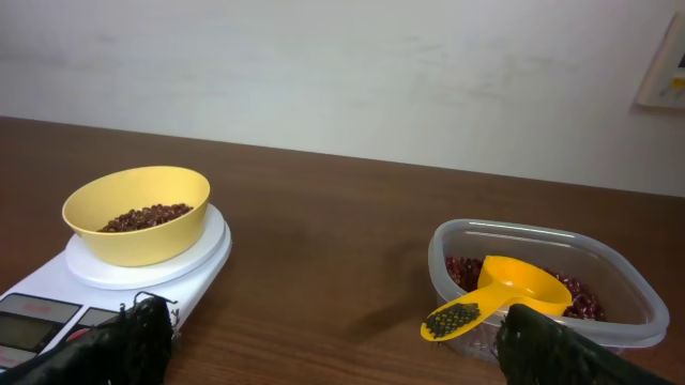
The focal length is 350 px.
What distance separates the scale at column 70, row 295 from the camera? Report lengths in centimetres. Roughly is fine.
29 cm
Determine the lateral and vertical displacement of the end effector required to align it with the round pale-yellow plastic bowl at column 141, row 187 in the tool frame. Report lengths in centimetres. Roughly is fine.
left: 21 cm, down: 8 cm
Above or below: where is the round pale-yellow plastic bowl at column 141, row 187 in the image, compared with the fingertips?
above
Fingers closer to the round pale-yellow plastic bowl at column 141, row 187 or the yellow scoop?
the yellow scoop
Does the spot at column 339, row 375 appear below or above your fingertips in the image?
below
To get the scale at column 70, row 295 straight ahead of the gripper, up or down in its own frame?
down
